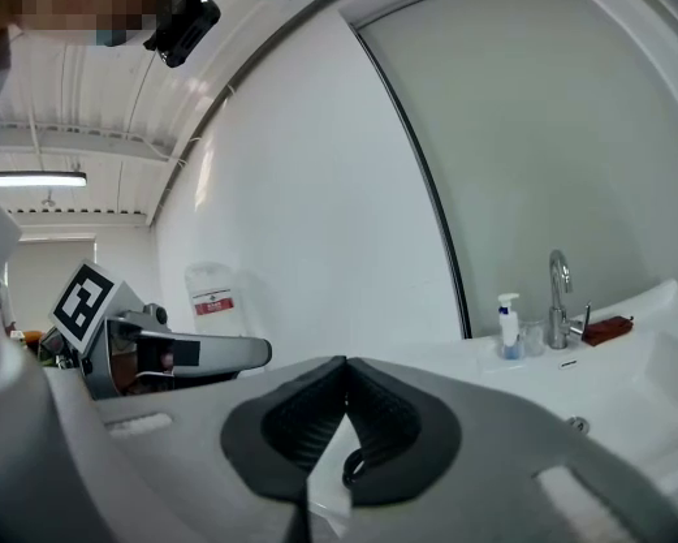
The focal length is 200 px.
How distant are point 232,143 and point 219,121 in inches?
18.48

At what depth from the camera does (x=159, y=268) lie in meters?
2.65

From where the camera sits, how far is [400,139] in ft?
1.87

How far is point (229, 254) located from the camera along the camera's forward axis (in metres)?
1.19

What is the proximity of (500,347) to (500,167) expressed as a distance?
1.984 feet

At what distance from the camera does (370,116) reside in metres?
0.61

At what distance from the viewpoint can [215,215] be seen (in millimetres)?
1278

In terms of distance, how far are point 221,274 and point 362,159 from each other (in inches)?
36.35

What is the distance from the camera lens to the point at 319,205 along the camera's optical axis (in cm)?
77.0

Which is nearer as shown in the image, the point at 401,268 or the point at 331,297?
the point at 401,268

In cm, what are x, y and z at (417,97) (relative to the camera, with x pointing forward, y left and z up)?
(64.8, -34.2, 76.1)

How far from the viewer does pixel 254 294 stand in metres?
1.06

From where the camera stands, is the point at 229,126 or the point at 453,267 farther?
the point at 229,126

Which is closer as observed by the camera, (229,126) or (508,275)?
(508,275)

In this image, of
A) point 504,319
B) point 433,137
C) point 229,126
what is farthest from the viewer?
point 229,126

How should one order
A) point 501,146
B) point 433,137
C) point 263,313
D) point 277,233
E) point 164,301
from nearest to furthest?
point 501,146
point 433,137
point 277,233
point 263,313
point 164,301

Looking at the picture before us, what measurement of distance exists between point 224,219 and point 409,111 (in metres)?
1.25

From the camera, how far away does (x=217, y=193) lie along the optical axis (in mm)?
1248

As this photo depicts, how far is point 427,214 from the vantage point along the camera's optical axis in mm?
557

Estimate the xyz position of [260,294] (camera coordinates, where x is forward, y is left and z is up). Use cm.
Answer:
(102.7, 42.4, -12.9)

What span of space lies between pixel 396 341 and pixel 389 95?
91.3 centimetres

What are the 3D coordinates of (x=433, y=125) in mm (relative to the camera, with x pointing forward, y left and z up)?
(635, -386, 589)

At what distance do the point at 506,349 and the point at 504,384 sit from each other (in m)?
0.09
